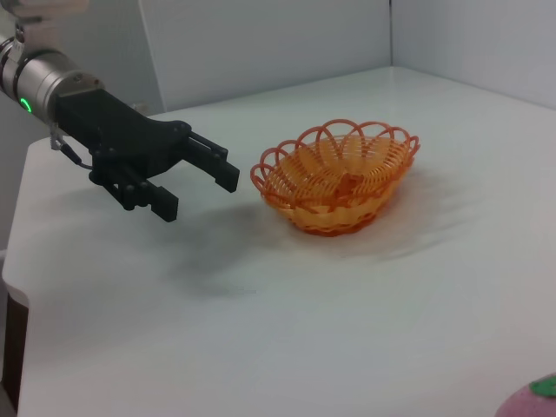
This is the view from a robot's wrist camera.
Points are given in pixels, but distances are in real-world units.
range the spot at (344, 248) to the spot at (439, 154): 19.8 centimetres
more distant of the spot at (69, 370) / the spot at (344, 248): The spot at (344, 248)
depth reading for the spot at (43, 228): 49.6 centimetres
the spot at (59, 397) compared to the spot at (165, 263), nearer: The spot at (59, 397)
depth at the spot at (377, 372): 28.1 centimetres
